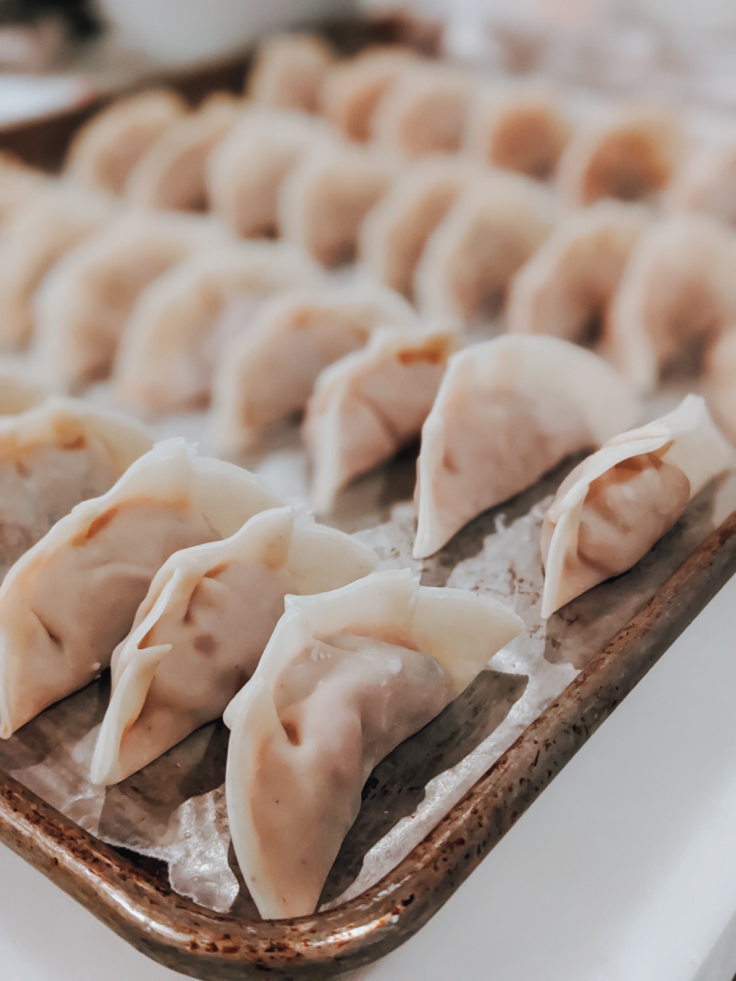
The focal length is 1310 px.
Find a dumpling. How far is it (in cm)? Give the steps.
Position in the image: (340, 716)
Endpoints: (240, 866), (431, 587)
Size in pixels = √((431 - 240)² + (866 - 587)²) = 338 px
True size ≈ 6.8 cm
Depth = focal length · true size / size in pixels = 1310 · 6.8 / 338 = 26.4 cm
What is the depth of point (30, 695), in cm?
28.3
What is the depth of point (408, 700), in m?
0.267
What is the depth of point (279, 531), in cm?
28.2
